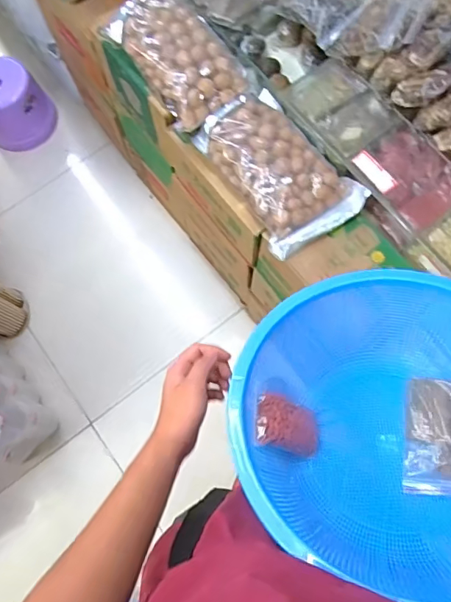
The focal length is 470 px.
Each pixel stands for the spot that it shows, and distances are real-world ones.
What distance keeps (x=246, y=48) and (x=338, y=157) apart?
0.337m

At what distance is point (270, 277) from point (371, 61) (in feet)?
1.595

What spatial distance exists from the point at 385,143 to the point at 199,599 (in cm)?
83.9

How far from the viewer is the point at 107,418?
1464 mm

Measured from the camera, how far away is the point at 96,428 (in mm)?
1440

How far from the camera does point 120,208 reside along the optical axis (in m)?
1.866

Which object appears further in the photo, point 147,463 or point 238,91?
point 238,91

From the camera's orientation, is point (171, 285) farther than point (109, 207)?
Yes

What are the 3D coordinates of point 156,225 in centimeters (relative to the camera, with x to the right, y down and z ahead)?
(-28.4, -30.9, 193.3)

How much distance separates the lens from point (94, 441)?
1.445 meters

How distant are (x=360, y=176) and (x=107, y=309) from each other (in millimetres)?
1325

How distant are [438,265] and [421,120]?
282 mm

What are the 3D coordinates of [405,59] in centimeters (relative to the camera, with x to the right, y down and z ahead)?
(32.3, -43.5, 85.1)

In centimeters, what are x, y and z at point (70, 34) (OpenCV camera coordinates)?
(-39.9, -68.3, 119.4)

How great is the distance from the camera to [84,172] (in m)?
1.720

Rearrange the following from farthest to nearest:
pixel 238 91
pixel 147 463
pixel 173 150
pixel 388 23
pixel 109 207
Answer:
pixel 109 207 > pixel 173 150 > pixel 238 91 > pixel 388 23 > pixel 147 463

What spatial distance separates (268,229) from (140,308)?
119.5 centimetres

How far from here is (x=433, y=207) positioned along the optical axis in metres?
0.966

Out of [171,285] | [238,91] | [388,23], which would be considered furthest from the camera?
[171,285]

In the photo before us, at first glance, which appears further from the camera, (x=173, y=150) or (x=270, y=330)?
(x=173, y=150)

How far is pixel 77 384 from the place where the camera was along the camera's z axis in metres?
1.936

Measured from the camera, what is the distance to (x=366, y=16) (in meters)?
0.876

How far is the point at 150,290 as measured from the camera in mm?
2030
